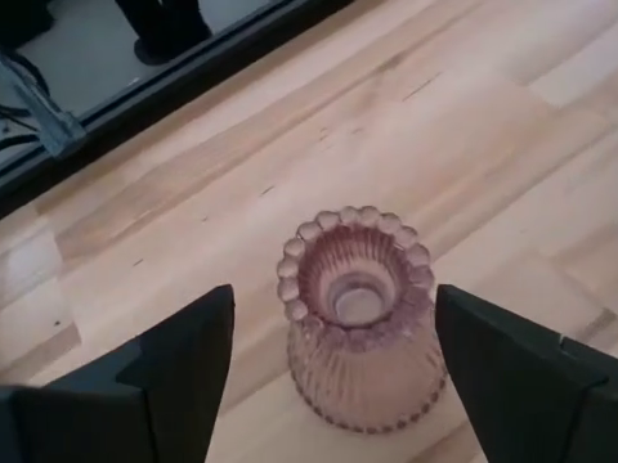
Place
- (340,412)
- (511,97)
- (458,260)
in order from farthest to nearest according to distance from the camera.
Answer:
(511,97) → (458,260) → (340,412)

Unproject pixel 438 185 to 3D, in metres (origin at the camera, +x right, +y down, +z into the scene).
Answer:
(0.065, -0.023, 0.211)

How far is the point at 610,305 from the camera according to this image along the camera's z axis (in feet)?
0.567

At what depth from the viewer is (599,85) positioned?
224 mm

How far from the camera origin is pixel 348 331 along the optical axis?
11.0cm

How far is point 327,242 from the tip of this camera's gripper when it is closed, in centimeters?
1.8

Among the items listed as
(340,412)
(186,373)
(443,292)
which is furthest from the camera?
(340,412)

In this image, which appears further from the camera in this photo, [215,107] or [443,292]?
[215,107]

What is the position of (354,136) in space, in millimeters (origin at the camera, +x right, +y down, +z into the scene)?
(25, -52, 232)

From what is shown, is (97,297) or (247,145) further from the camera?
(247,145)

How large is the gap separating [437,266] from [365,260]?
0.276ft

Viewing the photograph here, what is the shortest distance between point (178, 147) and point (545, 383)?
229 mm

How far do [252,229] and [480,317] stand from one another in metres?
0.146

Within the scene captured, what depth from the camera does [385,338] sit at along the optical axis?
109mm

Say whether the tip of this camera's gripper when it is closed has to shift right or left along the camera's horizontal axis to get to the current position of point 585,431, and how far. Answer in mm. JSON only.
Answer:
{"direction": "right", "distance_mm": 31}

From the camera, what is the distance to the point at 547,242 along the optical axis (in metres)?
0.189

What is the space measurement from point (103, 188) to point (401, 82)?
0.608 ft

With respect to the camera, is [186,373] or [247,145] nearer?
[186,373]

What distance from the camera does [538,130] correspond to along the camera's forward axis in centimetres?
21.6

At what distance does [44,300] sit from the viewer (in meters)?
0.215

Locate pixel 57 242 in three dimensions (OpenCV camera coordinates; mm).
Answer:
(-142, 6, 231)

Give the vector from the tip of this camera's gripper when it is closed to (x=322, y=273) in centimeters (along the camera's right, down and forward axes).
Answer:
(-0.4, -0.8, 0.9)

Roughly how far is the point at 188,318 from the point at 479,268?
146 millimetres

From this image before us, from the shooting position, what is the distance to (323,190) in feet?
0.718

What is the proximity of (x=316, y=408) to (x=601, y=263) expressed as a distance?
0.138m

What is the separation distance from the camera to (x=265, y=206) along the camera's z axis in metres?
0.220

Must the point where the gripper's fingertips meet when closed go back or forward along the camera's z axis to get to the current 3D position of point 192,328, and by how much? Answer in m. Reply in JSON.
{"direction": "back", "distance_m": 0.032}
